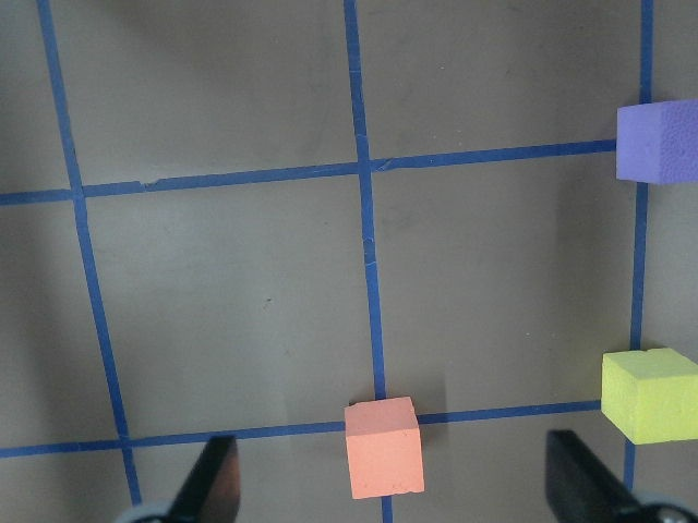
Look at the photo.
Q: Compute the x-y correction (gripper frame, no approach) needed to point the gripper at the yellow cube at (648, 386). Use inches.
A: The in-plane displacement from the gripper axis to the yellow cube at (648, 386) amounts to 9.0 in to the right and 2.8 in down.
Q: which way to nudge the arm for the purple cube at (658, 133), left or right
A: Right.
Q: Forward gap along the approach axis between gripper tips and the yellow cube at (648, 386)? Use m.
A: It's 0.245 m.
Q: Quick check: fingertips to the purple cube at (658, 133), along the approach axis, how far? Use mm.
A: That'd be 224 mm.
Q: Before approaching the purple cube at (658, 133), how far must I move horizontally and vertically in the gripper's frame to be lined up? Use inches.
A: It's 8.3 in to the right and 5.0 in up.
